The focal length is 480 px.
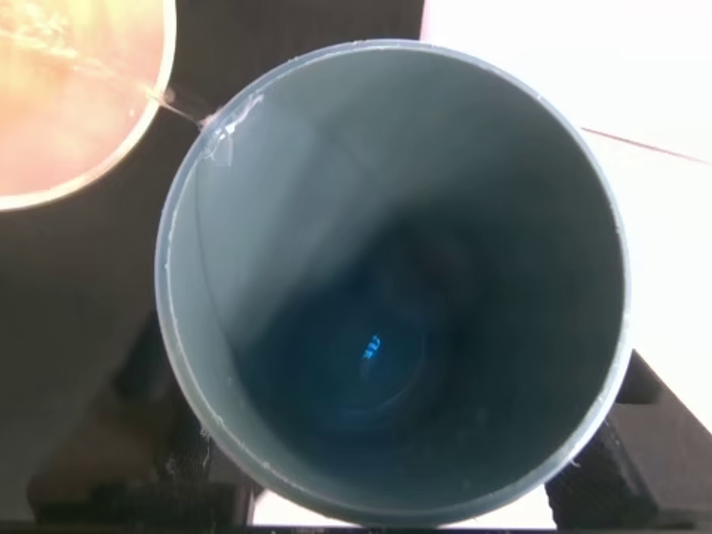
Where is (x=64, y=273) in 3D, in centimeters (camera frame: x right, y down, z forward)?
(-14.6, 0.3, 23.3)

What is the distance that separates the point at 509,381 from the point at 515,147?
0.046 metres

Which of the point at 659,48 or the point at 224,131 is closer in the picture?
the point at 224,131

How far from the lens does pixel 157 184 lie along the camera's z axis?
259mm

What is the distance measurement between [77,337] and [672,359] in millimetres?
455

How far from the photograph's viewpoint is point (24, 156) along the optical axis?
4.95 inches

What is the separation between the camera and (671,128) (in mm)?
421

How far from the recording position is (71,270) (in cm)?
23.6

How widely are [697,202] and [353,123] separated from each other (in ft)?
1.469

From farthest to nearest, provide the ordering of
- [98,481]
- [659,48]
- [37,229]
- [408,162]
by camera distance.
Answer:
[659,48] → [37,229] → [408,162] → [98,481]

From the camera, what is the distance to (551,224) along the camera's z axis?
0.089 meters

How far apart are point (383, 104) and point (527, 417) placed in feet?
0.197

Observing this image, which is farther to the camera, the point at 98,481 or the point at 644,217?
the point at 644,217

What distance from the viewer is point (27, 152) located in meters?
0.128

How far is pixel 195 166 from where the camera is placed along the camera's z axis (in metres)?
0.069

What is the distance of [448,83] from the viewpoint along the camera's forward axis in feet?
0.267

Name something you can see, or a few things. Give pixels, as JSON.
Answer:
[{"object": "teal tumbler", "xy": [395, 267]}]

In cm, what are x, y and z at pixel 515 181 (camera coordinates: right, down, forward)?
(3.0, -1.6, 9.2)
